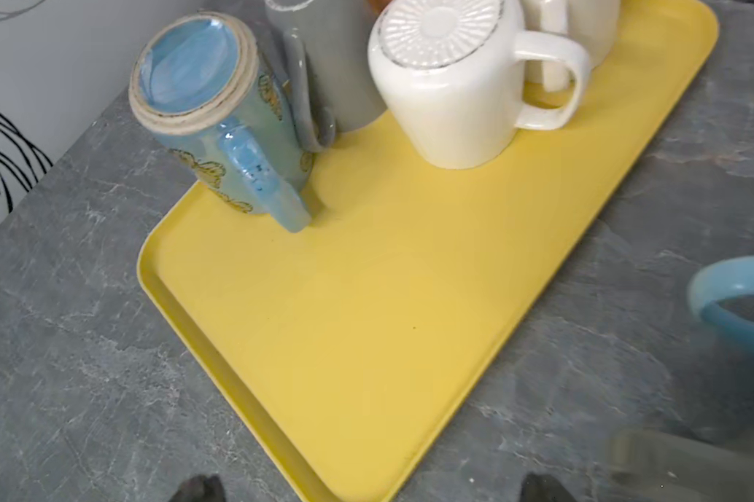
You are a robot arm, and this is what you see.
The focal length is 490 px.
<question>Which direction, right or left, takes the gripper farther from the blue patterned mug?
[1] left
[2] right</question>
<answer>2</answer>
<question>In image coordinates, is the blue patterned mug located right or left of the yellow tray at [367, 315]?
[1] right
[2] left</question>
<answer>2</answer>
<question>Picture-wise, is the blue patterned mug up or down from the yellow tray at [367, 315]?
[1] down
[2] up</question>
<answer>2</answer>
